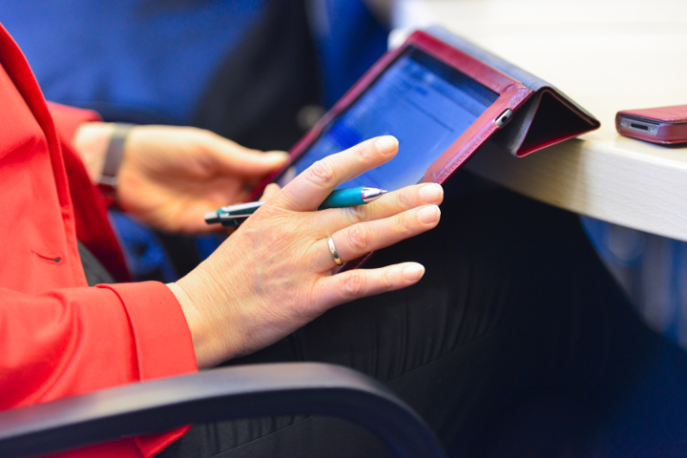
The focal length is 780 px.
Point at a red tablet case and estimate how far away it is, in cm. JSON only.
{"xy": [493, 73], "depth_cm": 54.1}
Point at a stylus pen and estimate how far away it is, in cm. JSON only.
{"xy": [329, 202], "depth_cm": 54.4}
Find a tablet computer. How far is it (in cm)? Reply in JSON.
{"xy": [436, 114], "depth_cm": 57.2}
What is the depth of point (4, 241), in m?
0.535
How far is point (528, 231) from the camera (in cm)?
63.0
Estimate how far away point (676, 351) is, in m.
0.656
